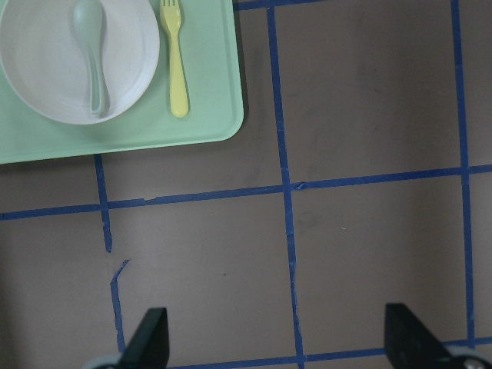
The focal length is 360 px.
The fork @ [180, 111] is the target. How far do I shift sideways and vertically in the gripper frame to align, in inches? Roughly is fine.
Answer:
left: 4 inches, up: 5 inches
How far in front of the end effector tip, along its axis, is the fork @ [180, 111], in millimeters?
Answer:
313 millimeters
